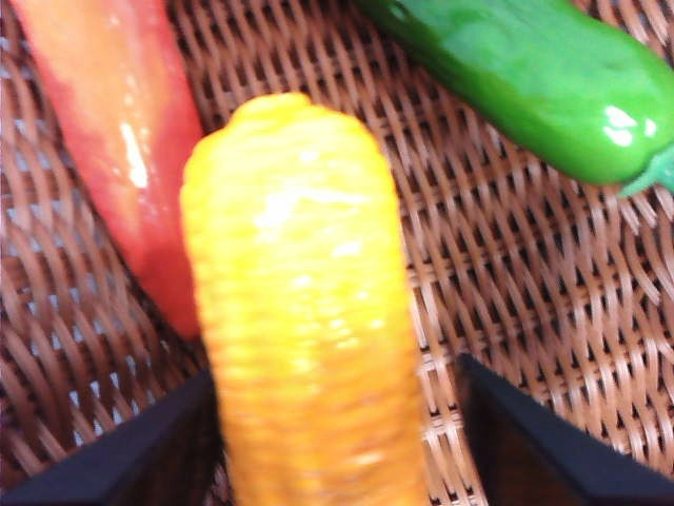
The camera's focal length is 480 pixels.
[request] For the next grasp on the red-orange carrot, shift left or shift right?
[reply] left
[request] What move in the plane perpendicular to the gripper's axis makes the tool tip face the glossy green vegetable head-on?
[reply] right: 0.043 m, then up: 0.069 m
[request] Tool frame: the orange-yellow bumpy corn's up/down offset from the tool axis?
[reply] up: 0.027 m
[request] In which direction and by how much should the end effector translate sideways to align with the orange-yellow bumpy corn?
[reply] left: 0.009 m
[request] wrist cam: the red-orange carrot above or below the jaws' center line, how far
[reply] up: 0.057 m
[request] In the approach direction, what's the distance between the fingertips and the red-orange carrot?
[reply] roughly 0.009 m
